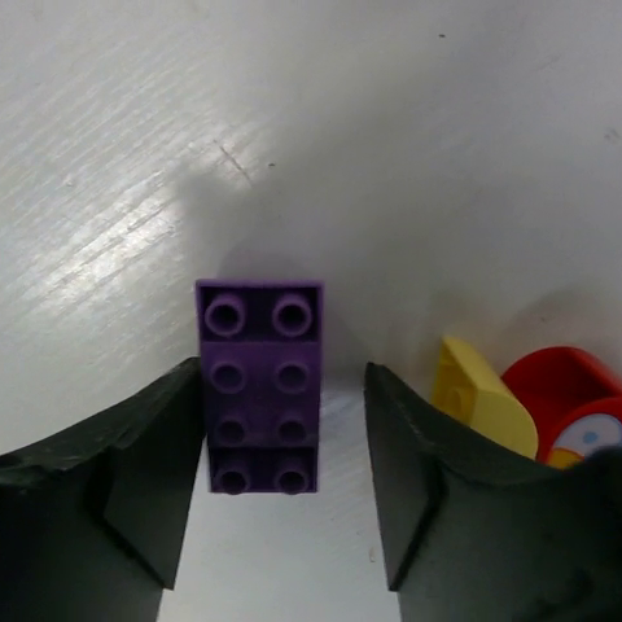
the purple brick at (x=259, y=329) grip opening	0.029 meters
